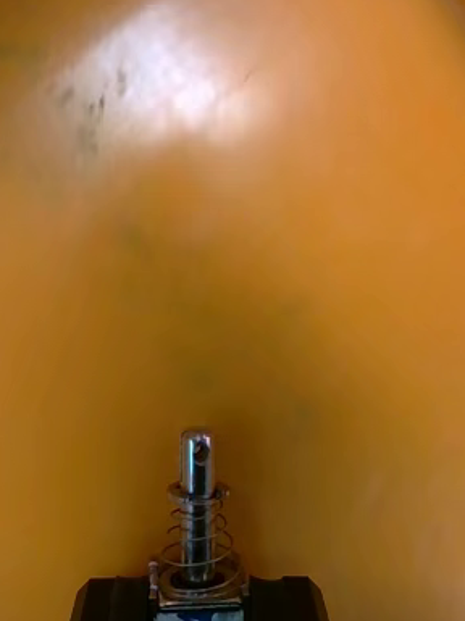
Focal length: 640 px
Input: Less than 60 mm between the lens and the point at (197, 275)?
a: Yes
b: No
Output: b
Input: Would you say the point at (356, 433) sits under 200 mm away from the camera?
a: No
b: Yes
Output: b
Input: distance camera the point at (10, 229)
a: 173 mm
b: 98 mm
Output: b
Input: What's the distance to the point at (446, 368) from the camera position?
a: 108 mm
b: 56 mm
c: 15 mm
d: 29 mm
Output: a
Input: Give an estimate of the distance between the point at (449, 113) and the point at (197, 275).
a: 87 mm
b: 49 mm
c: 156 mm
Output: b
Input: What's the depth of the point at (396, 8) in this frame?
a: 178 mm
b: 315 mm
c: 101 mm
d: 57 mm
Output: c
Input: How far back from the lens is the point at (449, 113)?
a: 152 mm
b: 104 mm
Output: b
